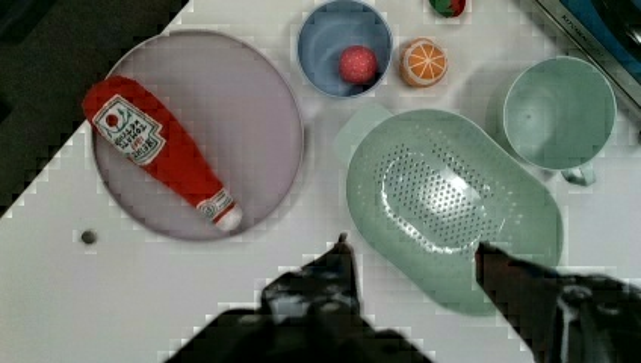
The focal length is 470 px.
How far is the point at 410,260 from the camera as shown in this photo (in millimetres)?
542

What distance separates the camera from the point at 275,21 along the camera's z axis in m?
0.591

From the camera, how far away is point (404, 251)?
0.545 m

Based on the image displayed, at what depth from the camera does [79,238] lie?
577 millimetres

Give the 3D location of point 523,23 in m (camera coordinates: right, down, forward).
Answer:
(0.252, -0.196, 0.601)

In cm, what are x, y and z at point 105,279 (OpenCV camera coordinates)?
(-27.4, 12.6, 57.6)

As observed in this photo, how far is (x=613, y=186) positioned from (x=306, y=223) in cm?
39.4

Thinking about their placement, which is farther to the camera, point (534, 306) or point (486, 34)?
point (486, 34)

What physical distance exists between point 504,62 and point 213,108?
37.2cm

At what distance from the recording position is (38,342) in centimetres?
57.2

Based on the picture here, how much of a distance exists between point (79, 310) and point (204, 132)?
267mm

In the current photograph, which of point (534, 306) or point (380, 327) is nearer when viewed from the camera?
point (534, 306)

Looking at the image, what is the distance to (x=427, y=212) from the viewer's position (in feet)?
1.824

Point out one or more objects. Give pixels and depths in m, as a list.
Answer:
- strainer (454, 204): 0.555 m
- orange slice (422, 62): 0.554 m

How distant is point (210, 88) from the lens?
578mm

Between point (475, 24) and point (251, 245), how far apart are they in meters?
0.399

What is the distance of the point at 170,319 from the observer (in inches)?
22.68
